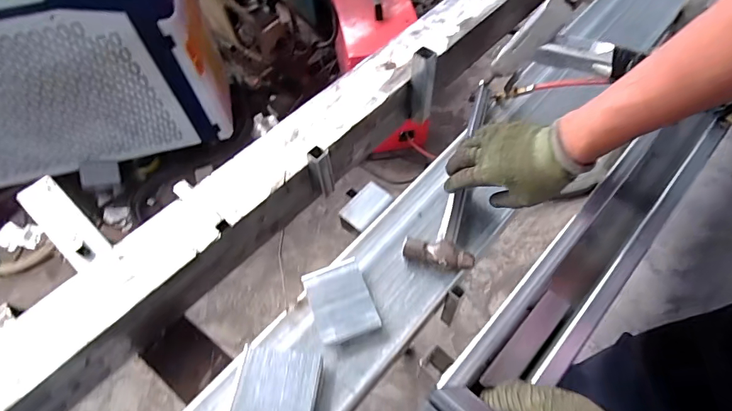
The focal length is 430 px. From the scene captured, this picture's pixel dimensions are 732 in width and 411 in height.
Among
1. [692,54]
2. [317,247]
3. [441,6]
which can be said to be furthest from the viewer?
[317,247]

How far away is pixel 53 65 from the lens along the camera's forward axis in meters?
1.14

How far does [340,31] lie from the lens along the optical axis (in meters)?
1.44

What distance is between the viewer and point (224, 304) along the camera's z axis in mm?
1318

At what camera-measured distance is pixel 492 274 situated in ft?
4.38

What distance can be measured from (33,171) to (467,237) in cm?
147.2

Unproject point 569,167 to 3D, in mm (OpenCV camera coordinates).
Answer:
(231, -43, 488)

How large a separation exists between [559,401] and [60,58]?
1.35 meters

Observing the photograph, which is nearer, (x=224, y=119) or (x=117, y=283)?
(x=117, y=283)

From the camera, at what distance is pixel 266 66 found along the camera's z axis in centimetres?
164.3

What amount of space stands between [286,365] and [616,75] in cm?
57.1

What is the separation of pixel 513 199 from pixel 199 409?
1.534 ft

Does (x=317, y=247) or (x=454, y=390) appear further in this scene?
(x=317, y=247)

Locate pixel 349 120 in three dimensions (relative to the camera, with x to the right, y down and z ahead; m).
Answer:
(-0.027, -0.136, 0.694)

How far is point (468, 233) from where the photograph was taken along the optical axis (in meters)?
0.65

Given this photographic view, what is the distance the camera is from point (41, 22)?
1036 millimetres

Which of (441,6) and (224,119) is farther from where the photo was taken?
(224,119)

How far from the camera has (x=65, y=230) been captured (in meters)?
0.73

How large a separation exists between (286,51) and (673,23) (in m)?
1.20

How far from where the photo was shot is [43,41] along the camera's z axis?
3.529 feet

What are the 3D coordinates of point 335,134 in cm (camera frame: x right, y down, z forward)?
(-4.8, -11.2, 68.0)

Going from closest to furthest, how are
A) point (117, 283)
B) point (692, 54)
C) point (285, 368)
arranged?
1. point (692, 54)
2. point (285, 368)
3. point (117, 283)

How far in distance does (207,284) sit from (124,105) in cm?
92.8
